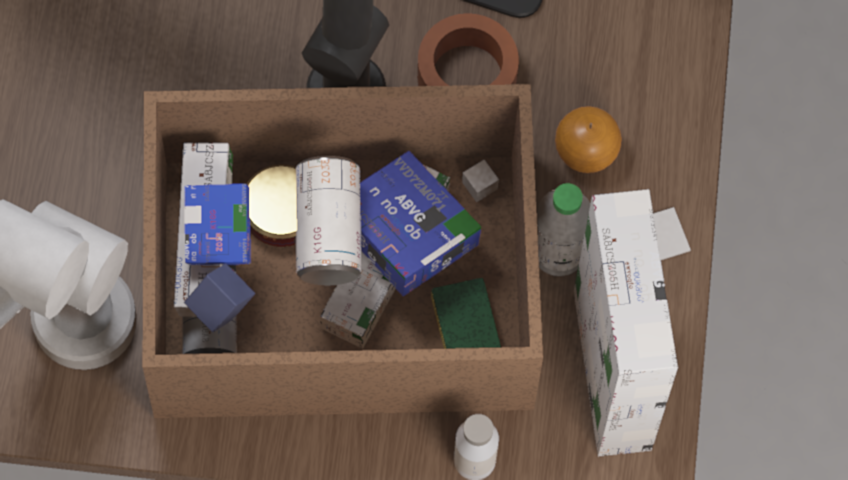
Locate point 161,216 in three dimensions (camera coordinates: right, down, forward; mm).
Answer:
(-276, -25, 3063)

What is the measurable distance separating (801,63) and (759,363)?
0.448 meters

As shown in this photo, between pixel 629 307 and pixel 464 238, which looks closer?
pixel 629 307

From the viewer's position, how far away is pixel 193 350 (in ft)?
9.962

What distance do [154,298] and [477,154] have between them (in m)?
0.431

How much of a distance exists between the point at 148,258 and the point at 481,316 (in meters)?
0.370

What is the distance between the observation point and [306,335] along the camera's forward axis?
3.099 meters

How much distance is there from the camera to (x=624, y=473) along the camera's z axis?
305.4 centimetres

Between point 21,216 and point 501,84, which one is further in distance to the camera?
point 501,84

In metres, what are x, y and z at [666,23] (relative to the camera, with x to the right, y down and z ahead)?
(0.270, -0.241, 3.241)

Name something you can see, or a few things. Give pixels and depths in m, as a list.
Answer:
- box [624, 323]: 2.819 m
- cube [219, 297]: 2.956 m

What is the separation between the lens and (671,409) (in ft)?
10.106

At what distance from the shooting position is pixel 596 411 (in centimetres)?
303.0

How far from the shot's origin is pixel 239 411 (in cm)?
305.4

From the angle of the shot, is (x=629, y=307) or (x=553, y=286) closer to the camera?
(x=629, y=307)

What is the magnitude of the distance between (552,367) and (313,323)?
10.18 inches

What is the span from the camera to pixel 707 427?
12.704 feet

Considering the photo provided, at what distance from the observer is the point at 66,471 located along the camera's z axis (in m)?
3.835
